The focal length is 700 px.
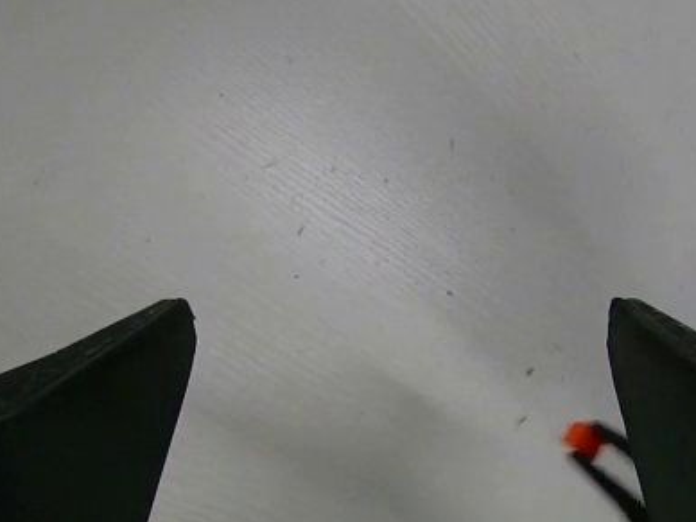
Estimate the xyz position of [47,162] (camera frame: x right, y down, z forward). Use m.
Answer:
(-0.109, -0.036, 0.267)

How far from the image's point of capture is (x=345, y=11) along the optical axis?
309mm

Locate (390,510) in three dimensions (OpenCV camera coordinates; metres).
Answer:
(0.021, 0.122, 0.347)

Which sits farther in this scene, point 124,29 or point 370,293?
point 370,293

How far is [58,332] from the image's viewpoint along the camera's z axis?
0.904 feet

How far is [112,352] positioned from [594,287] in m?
0.33

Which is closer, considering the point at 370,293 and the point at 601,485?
the point at 601,485

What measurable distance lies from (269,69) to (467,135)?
104 millimetres

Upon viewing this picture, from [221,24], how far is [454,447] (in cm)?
23.1

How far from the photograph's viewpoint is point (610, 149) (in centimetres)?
38.5

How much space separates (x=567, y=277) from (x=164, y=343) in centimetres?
28.7

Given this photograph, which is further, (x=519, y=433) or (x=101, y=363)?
(x=519, y=433)

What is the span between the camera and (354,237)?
0.32 meters

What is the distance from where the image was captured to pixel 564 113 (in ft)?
1.21

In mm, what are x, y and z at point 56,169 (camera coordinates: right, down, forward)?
(-107, -34, 269)

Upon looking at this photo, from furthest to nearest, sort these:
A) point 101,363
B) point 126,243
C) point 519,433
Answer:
point 519,433, point 126,243, point 101,363

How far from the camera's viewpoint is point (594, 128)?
37.8 centimetres

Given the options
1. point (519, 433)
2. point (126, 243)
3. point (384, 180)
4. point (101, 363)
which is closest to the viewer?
point (101, 363)

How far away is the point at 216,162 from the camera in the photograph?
0.29 metres

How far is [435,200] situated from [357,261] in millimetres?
50

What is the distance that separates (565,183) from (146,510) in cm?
29.9

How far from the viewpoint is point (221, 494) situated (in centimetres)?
30.9

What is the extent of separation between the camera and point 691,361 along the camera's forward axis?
0.330 ft
